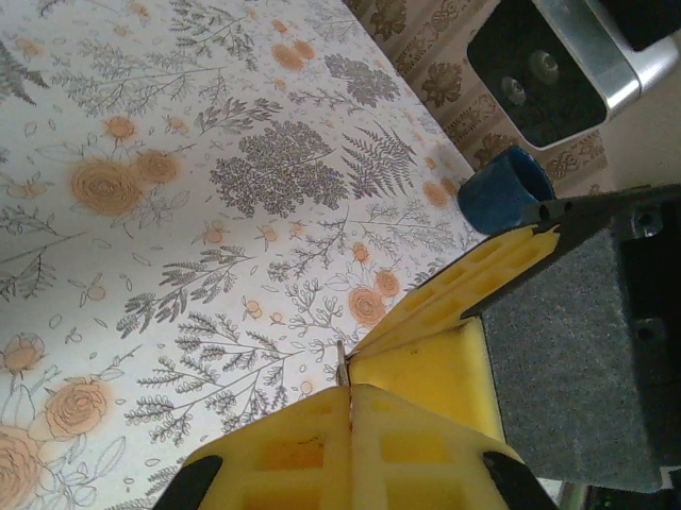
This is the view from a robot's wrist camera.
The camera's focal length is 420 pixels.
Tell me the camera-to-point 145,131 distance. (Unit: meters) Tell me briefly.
It's 0.317 m away.
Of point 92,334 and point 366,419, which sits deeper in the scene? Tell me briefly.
Looks like point 92,334.
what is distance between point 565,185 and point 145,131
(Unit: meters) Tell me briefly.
Looks like 0.549 m.
